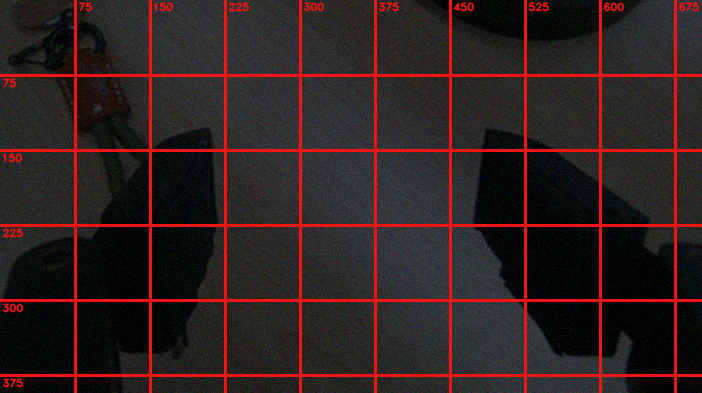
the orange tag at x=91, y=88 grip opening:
0.9 inches.
